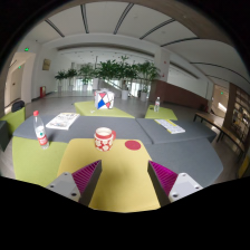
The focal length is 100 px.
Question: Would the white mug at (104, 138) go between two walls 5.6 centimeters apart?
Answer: no

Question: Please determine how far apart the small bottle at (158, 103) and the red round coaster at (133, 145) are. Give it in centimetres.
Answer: 109.9 centimeters

